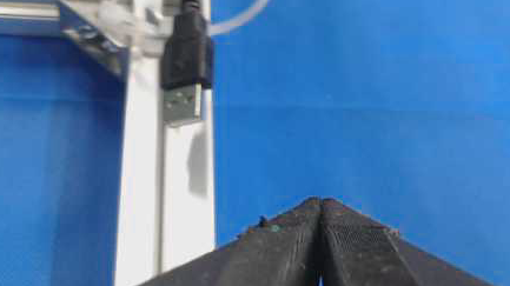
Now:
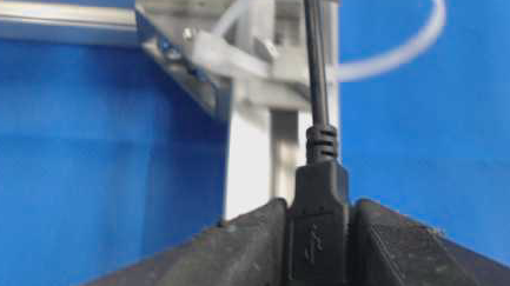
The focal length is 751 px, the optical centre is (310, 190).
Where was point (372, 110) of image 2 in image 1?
[248, 76]
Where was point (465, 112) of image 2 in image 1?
[322, 76]
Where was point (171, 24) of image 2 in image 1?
[85, 6]
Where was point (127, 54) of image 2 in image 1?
[51, 41]
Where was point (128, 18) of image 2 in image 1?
[52, 12]
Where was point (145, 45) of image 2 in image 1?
[66, 31]
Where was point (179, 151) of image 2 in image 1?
[93, 106]
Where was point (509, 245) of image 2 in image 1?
[357, 165]
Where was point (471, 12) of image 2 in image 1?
[327, 9]
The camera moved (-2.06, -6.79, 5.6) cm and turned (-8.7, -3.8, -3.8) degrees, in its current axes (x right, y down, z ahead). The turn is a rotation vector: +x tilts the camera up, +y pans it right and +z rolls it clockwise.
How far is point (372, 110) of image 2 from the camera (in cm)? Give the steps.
In image 1: (248, 76)
Lens distortion: small
Without the rotation = (248, 76) rotated by (8.7, 3.8, 3.8) degrees = (308, -46)
Parallax in y = -46 - 110 = -156 px
Pixels from centre = -46 - 190 = -236 px
Depth = (focal length * move down - pixels from centre * move ahead) / parallax = (751 * (-6.79) - (-236) * 5.6) / (-156) = (-5099.29 - (-1321.6)) / (-156) = -3777.69 / (-156) = 24.2 cm
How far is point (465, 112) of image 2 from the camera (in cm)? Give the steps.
In image 1: (322, 76)
Lens distortion: small
Without the rotation = (322, 76) rotated by (8.7, 3.8, 3.8) degrees = (385, -42)
Parallax in y = -42 - 112 = -154 px
Pixels from centre = -42 - 190 = -232 px
Depth = (focal length * move down - pixels from centre * move ahead) / parallax = (751 * (-6.79) - (-232) * 5.6) / (-154) = (-5099.29 - (-1299.2)) / (-154) = -3800.09 / (-154) = 24.7 cm
